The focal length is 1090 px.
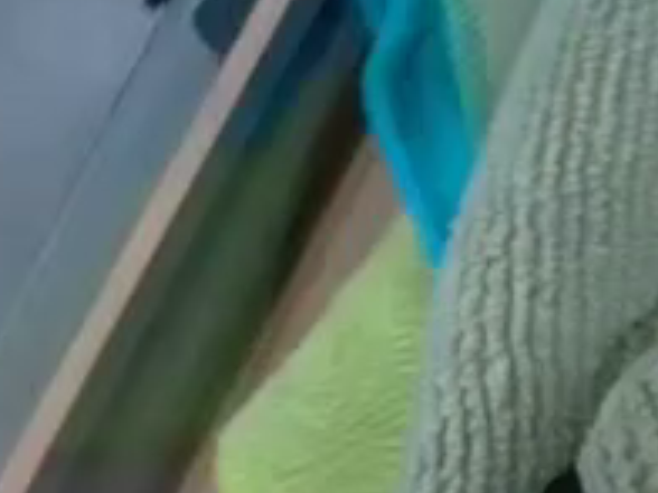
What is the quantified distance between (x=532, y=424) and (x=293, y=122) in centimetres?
13.5

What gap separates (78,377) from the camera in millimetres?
220

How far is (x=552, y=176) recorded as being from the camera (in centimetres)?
10.6

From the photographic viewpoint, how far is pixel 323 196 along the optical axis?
0.236 meters

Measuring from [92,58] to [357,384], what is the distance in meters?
1.164

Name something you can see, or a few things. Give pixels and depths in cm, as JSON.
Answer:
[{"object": "lime green towel", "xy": [320, 417], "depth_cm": 19.1}]

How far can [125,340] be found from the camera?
22.2 centimetres

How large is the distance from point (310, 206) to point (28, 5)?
3.902ft

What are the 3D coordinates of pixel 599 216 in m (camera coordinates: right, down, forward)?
(0.026, -0.003, 0.104)

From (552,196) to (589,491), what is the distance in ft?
0.097

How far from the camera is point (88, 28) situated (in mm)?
1315

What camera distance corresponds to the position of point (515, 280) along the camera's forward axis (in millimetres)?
107

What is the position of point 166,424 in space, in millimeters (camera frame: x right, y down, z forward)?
(-31, 36, 226)

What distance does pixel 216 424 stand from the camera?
0.229 meters

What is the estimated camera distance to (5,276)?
4.148 ft
